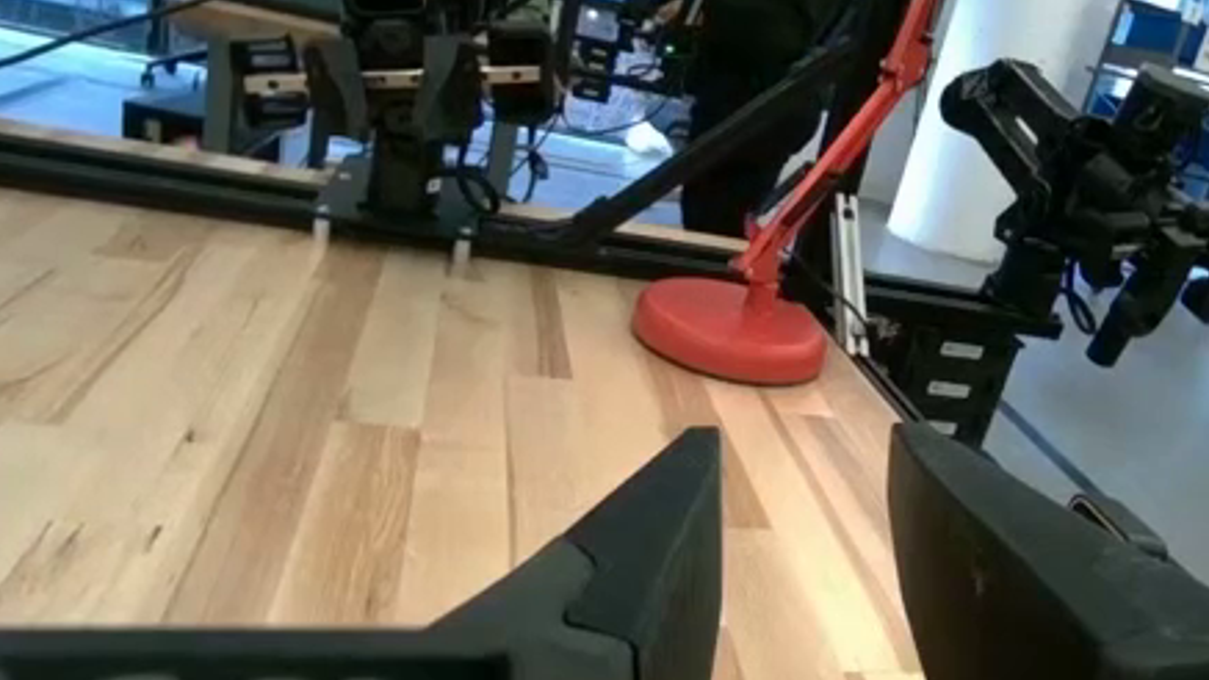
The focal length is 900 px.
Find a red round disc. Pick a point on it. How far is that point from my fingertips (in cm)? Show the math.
Where the fingertips would meet: at (816, 467), depth ≈ 11.0 cm
Red round disc: at (742, 338), depth ≈ 64.0 cm
Ahead = object depth − fingertip depth = 64.0 − 11.0 = 53.0 cm
Right of the fingertips ≈ -0.3 cm
Down from the fingertips ≈ 0.1 cm
Total distance = √(ahead² + right² + down²) = √(53.0² + (-0.3)² + 0.1²) = 53.0 cm
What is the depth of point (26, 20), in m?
3.804
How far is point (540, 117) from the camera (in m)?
0.578
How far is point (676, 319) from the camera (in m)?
0.645
